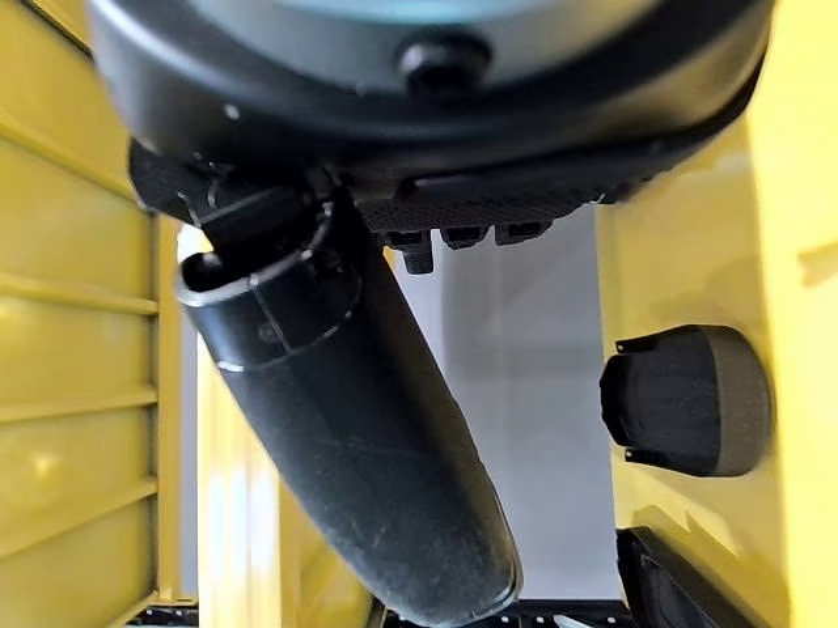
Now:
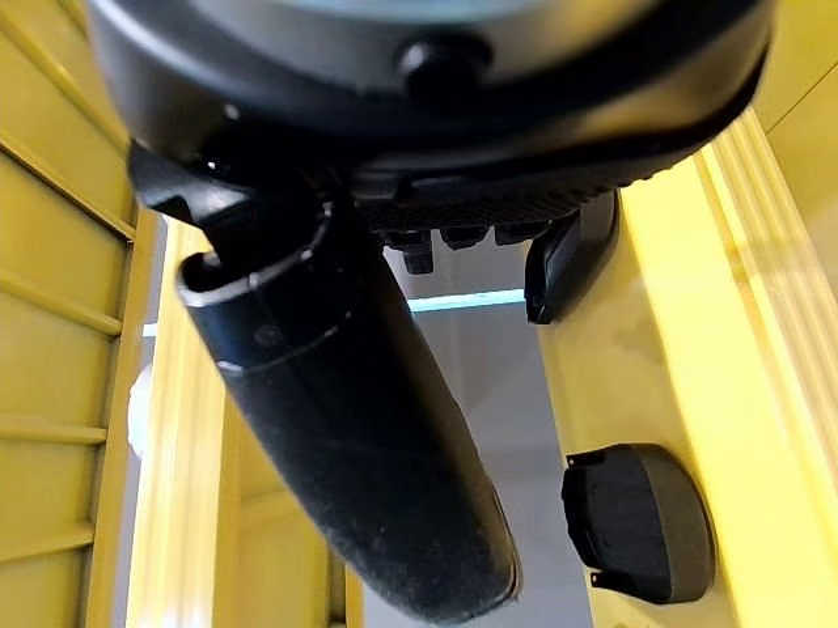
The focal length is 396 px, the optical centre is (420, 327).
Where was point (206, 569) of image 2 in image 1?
hidden
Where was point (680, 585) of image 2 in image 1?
[727, 460]
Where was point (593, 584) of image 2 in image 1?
[627, 459]
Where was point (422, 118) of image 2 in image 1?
on the gripper
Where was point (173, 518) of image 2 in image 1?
hidden
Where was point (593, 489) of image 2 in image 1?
[638, 377]
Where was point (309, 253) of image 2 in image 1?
on the gripper
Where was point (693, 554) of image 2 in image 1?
[750, 433]
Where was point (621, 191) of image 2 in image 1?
hidden
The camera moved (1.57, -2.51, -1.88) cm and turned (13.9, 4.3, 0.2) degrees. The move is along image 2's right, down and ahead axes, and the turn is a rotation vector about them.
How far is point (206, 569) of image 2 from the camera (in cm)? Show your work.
Same point in image 1: hidden, so can't triangulate
Depth by eye ≈ 23.5 cm
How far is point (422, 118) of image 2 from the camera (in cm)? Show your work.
Same point in image 1: it moves with the camera, so can't triangulate
Depth by eye ≈ 4.9 cm
